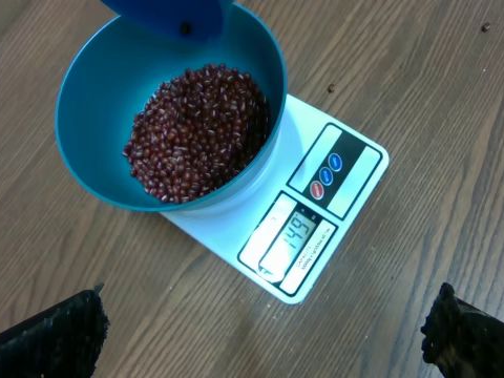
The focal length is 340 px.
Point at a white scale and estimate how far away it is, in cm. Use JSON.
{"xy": [274, 229], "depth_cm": 27.8}
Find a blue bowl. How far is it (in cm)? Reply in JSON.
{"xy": [129, 59], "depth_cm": 28.1}
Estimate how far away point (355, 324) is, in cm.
26.6
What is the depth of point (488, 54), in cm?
31.4
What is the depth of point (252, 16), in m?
0.236
